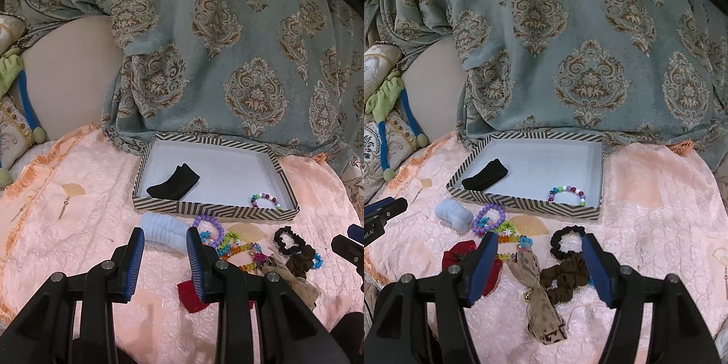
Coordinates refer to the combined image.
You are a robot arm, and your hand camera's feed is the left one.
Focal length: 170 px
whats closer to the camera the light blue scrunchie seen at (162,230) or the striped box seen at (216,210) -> The light blue scrunchie.
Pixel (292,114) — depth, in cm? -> The depth is 44.0 cm.
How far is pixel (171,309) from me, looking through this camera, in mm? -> Depth: 178 mm.
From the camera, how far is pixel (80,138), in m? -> Looks like 0.473 m.
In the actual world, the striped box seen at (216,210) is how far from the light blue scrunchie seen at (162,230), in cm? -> Looks like 10.4 cm.
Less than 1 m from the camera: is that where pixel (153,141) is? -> Yep
